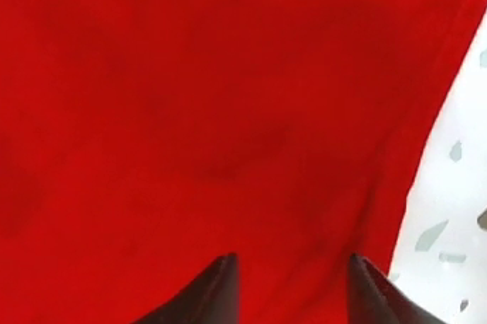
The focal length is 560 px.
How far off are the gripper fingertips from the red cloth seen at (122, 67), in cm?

7.1

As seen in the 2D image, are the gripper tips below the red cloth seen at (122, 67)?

yes

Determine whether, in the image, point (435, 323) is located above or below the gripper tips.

below

